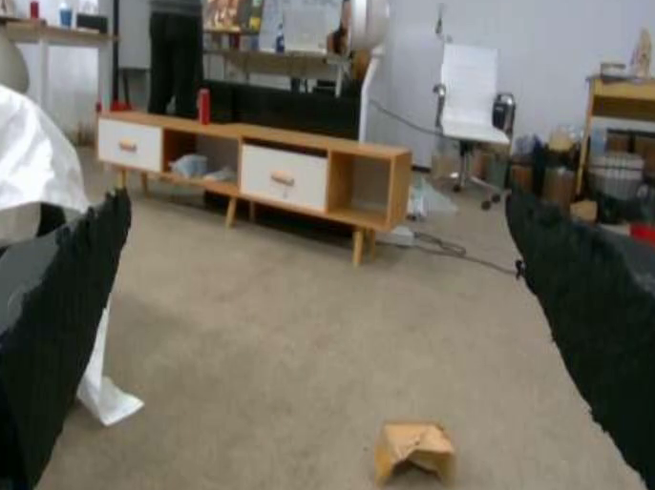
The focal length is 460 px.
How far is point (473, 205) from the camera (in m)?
3.371
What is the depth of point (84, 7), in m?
3.295
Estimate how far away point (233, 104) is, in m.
2.480
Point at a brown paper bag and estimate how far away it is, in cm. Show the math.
Location: (417, 450)
Edges: (373, 453), (454, 453)
Size in the image = 454 − 373 = 81 px
Physical size ≈ 15.8 cm
Distance = focal length × physical size ÷ size in the image = 460 × 15.8 ÷ 81 = 89.7 cm
